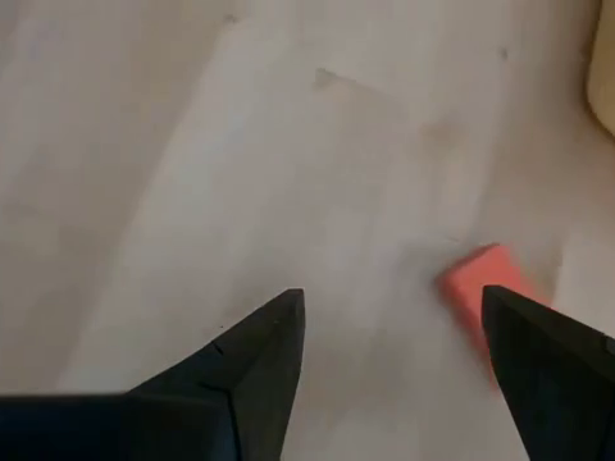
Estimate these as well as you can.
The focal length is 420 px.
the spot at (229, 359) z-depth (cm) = 6.9
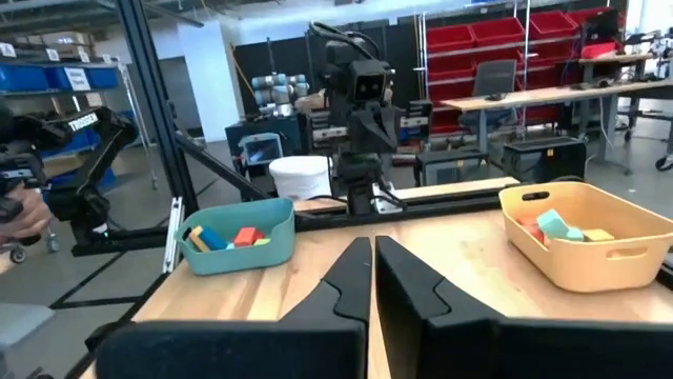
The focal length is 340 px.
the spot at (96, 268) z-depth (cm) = 250.0
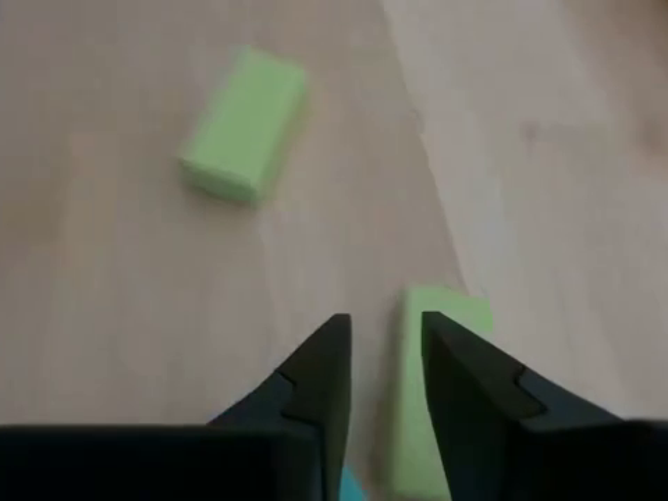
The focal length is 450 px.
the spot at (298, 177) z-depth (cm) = 17.5
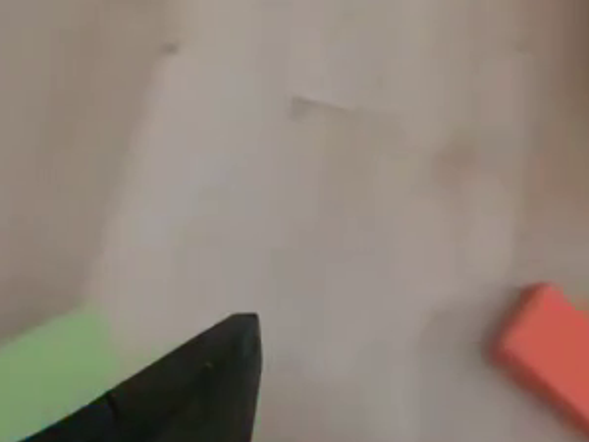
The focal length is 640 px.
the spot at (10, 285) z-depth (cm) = 20.0
